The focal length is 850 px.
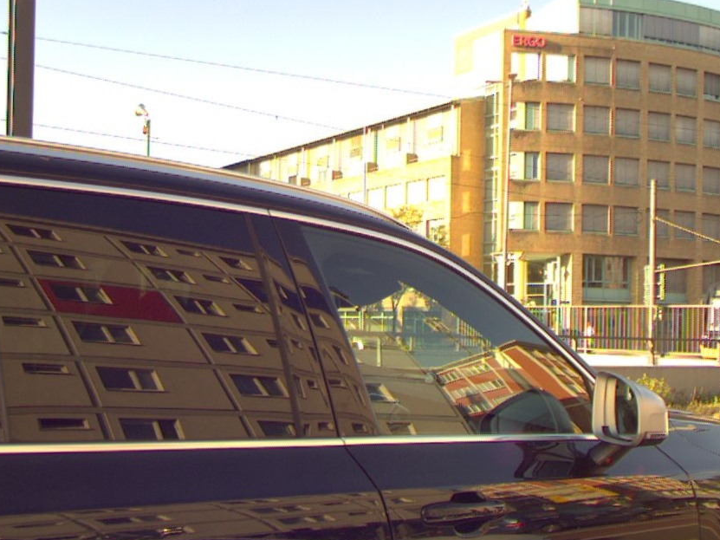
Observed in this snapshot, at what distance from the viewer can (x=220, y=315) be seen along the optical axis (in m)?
1.75

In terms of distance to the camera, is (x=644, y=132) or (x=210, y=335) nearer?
(x=210, y=335)

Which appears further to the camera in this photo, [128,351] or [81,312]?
[128,351]

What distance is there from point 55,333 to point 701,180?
248 feet

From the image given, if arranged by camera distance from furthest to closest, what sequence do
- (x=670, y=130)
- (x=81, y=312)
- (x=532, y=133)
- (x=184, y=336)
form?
(x=670, y=130) > (x=532, y=133) > (x=184, y=336) > (x=81, y=312)

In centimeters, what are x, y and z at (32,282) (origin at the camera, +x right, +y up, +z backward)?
(-54, -2, -134)

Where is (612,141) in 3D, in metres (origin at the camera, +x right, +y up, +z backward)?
(18.16, 9.04, -67.53)

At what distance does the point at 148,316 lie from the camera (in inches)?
63.3

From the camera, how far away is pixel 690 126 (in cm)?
7120

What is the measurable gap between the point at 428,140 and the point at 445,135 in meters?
3.01

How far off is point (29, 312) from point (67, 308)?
0.33 feet

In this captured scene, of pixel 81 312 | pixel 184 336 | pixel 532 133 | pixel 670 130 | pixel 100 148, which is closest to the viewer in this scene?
pixel 81 312

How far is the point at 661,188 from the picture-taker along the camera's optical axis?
228ft

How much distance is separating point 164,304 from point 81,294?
17cm

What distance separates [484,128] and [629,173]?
13250 mm

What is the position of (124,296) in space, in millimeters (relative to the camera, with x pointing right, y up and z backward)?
(-417, -45, -1464)

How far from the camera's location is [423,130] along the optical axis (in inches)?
3083

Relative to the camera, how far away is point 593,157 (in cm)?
6707

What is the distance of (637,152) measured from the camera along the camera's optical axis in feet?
224

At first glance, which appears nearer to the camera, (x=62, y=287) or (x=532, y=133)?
(x=62, y=287)

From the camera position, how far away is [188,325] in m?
1.55

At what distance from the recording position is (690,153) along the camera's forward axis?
71006 mm

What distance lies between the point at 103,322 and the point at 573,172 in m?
67.0
